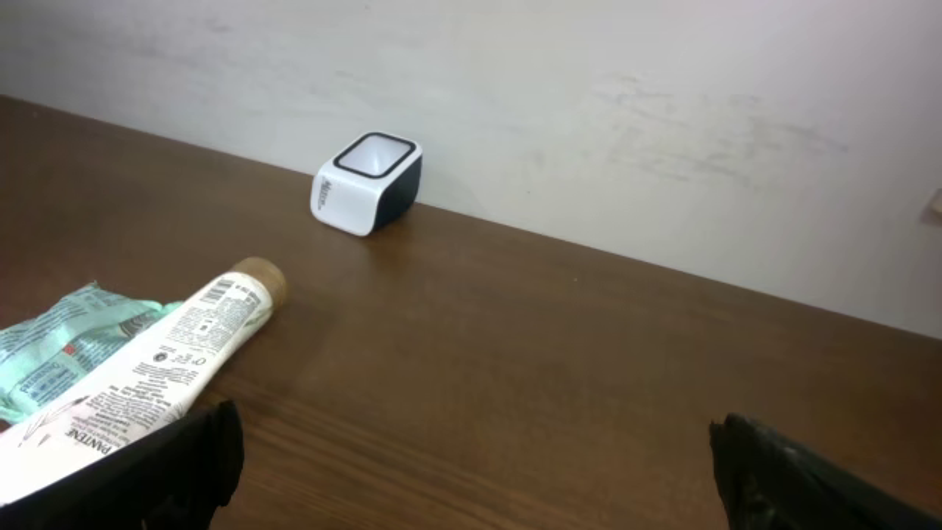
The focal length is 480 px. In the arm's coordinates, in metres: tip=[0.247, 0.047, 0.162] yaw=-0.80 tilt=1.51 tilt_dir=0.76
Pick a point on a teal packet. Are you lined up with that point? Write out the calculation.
Teal packet: at (56, 345)
Going straight down, the gripper lands: below the picture
Gap right in the picture ≈ -0.219 m
Gap up in the picture ≈ 0.149 m
Picture right, in the arm's axes = (cos(yaw), sin(yaw)) = (cos(-0.80), sin(-0.80)) = (0.697, -0.717)
Picture up, in the arm's axes = (-sin(yaw), cos(yaw)) = (0.717, 0.697)
Move = gap right · picture right + gap up · picture up = -0.219 · (0.697, -0.717) + 0.149 · (0.717, 0.697) = (-0.046, 0.261) m
Target = tip + move = (0.247, 0.047) + (-0.046, 0.261) = (0.201, 0.308) m
Distance to move = √((-0.046)² + 0.261²) = 0.265 m
Lined up (within 0.02 m)? 0.265 ≥ 0.02, so no
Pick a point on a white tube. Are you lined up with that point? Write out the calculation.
White tube: at (139, 390)
Going straight down, the gripper lands: below the picture
Gap right in the picture ≈ -0.167 m
Gap up in the picture ≈ 0.134 m
Picture right, in the arm's axes = (cos(yaw), sin(yaw)) = (cos(-0.80), sin(-0.80)) = (0.697, -0.717)
Picture up, in the arm's axes = (-sin(yaw), cos(yaw)) = (0.717, 0.697)
Move = gap right · picture right + gap up · picture up = -0.167 · (0.697, -0.717) + 0.134 · (0.717, 0.697) = (-0.020, 0.213) m
Target = tip + move = (0.247, 0.047) + (-0.020, 0.213) = (0.227, 0.260) m
Distance to move = √((-0.020)² + 0.213²) = 0.214 m
Lined up (within 0.02 m)? 0.214 ≥ 0.02, so no
